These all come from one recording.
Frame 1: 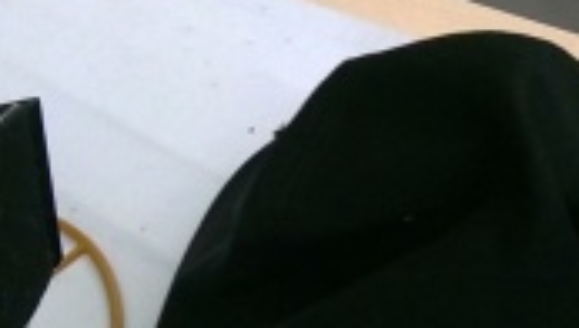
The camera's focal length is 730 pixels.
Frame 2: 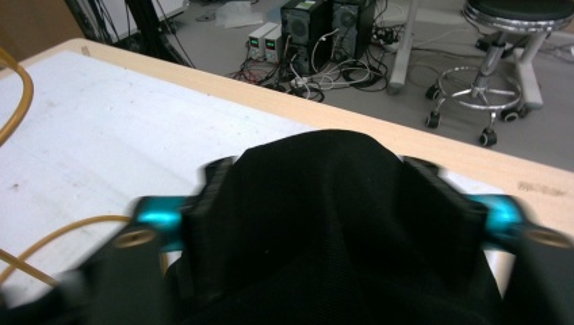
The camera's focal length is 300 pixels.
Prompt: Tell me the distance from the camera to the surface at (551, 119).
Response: It's 129.4 centimeters away.

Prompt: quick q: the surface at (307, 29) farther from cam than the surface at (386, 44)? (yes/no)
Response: no

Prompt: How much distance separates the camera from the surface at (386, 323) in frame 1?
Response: Looks like 15.2 centimeters.

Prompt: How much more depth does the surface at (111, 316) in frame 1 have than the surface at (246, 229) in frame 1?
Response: The surface at (111, 316) in frame 1 is farther by 12.4 centimeters.

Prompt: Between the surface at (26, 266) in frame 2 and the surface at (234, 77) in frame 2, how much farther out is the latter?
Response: 150.1 centimeters behind.

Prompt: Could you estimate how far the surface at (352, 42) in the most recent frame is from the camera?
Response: About 160.6 centimeters from the camera.

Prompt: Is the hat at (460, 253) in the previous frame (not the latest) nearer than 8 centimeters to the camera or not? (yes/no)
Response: no

